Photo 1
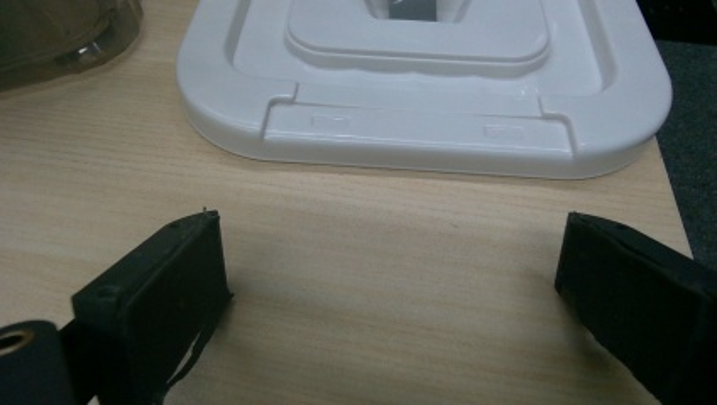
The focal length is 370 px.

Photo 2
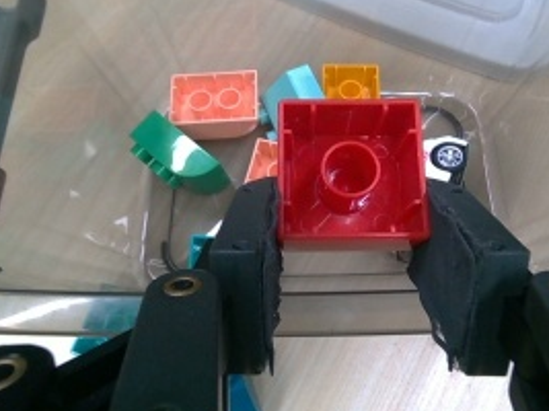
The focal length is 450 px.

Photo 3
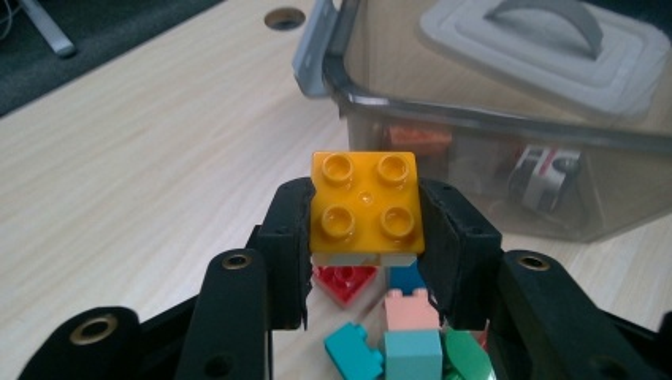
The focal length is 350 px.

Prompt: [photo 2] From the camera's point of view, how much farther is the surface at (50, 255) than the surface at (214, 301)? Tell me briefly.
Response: Estimated 18.7 cm.

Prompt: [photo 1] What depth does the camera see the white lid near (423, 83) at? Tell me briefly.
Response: It's about 12.5 cm away.

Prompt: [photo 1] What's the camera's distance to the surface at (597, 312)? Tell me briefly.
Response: It's about 7.3 cm away.

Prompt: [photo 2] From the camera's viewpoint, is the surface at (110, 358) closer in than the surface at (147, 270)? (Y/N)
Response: Y

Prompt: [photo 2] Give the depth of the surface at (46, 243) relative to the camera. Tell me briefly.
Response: I'd say 25.9 cm.

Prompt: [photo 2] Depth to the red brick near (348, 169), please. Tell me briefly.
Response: Close to 11.1 cm.

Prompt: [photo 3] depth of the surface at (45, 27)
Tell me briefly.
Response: Estimated at 137.8 cm.

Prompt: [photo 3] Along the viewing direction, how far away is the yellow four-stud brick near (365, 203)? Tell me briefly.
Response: 9.9 cm.

